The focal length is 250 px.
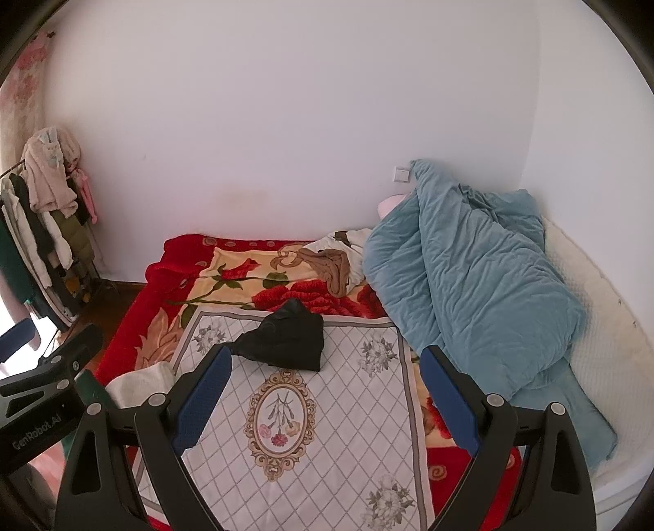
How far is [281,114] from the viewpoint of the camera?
1.03 meters

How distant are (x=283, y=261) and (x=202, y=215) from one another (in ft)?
1.97

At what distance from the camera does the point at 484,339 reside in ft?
2.48

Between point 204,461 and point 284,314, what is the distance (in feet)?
2.08

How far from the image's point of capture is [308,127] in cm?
107.7

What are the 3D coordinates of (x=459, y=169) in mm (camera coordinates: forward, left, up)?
(1159, -742, 581)

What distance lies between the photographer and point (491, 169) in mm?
1125

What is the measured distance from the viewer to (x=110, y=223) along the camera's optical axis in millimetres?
1387

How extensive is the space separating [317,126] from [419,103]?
0.52 m

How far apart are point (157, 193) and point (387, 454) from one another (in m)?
1.76

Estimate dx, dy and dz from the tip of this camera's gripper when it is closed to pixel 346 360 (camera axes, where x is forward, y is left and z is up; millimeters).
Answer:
(798, -84, -285)

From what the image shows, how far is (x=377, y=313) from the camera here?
1073 mm

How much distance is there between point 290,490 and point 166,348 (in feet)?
2.41

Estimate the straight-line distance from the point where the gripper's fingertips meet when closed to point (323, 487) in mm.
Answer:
732

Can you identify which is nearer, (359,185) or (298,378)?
(298,378)

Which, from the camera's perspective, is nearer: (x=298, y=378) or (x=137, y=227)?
(x=298, y=378)

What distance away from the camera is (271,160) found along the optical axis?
118.5cm

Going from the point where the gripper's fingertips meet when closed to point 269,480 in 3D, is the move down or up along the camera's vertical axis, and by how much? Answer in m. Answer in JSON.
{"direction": "down", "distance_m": 0.576}

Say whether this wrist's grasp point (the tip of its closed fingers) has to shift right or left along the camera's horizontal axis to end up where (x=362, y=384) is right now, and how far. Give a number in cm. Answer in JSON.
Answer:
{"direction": "right", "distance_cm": 13.7}

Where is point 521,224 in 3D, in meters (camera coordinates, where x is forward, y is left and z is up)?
(1.005, -1.025, 0.265)

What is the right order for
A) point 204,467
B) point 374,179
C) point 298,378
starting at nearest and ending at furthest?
point 204,467
point 298,378
point 374,179

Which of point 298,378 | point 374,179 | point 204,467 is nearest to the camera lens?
point 204,467

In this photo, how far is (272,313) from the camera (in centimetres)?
101.2

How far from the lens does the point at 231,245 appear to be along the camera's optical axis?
1.39m

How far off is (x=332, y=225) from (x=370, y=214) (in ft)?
0.72

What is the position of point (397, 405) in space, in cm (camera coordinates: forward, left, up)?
(78.0, -25.7, -45.3)

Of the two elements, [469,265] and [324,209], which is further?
[324,209]
